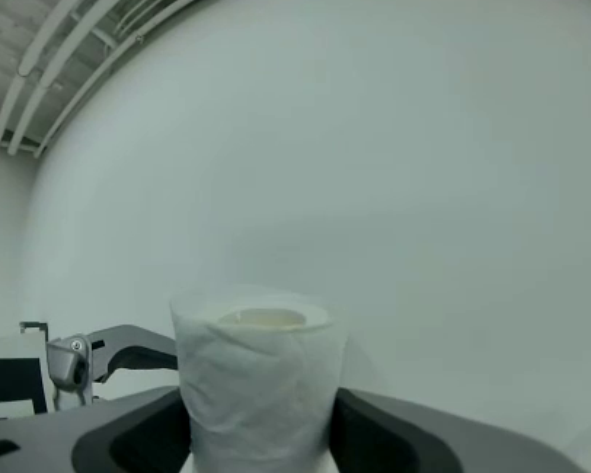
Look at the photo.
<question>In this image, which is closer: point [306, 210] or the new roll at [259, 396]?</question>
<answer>the new roll at [259, 396]</answer>
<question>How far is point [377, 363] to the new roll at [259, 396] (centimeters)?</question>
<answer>~23.1 centimeters</answer>
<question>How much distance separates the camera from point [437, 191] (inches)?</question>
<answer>~11.1 inches</answer>
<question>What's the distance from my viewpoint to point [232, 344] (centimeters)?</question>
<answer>~6.6 centimeters</answer>
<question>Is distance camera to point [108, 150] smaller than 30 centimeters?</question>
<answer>no</answer>
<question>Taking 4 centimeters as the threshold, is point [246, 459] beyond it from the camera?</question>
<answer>yes</answer>
